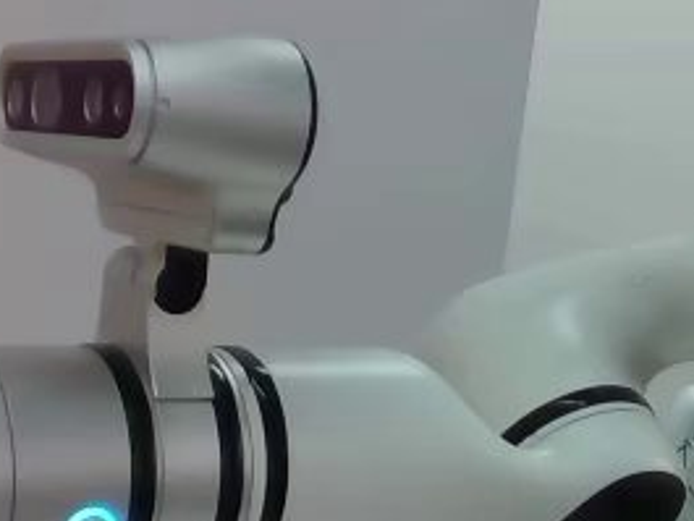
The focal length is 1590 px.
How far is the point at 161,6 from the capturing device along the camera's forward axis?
80.9 centimetres

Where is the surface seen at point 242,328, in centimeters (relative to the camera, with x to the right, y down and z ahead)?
(-5.3, 3.4, 80.8)

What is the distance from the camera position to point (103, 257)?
2.657 ft

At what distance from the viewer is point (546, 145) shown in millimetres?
2464

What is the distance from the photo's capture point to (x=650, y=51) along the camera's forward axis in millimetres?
2451

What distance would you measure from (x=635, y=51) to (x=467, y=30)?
1.709m

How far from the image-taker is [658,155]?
2419 mm

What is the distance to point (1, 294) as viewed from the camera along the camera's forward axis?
815 mm

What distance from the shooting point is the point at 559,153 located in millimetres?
2457

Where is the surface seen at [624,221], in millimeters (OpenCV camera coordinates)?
(422, -61, 2418)

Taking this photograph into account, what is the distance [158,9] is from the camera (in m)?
0.809

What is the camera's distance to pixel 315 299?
0.806 metres

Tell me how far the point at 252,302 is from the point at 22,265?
11.6cm

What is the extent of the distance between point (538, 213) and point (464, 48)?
5.478 feet

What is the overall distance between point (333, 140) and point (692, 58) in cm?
172.9

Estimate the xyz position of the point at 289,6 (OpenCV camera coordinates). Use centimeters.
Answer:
(-2.8, -12.5, 80.6)

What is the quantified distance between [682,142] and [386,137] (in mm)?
1688
